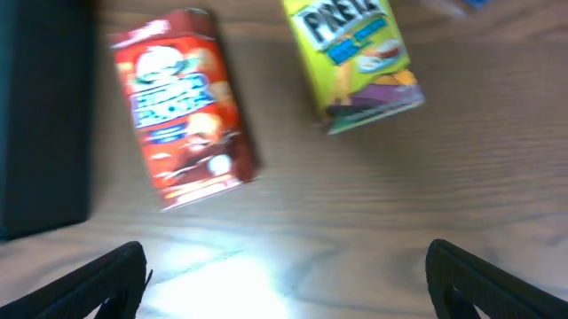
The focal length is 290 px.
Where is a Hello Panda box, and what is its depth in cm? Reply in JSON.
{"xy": [169, 58], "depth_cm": 21.0}
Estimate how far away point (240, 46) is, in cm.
25.4
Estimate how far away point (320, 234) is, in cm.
24.6
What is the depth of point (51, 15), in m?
0.210
